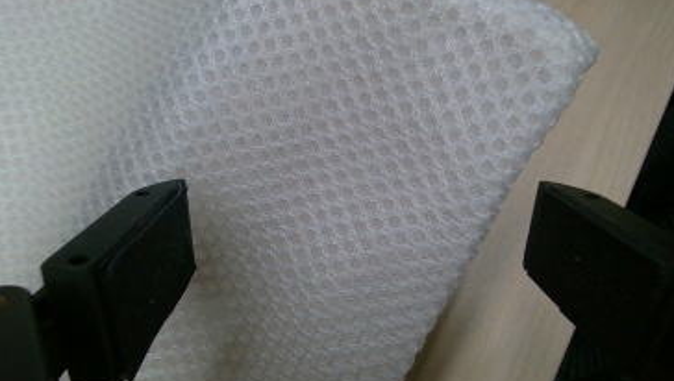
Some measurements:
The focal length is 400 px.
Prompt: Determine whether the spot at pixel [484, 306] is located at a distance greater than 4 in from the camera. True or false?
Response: true

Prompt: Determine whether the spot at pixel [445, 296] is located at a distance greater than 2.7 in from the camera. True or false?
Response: true

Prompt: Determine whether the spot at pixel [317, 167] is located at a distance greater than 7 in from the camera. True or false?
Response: false

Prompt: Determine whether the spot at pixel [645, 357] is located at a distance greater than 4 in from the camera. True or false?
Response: false

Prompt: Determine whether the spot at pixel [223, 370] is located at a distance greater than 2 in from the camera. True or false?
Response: true

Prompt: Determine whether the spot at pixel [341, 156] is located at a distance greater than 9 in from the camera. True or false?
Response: false

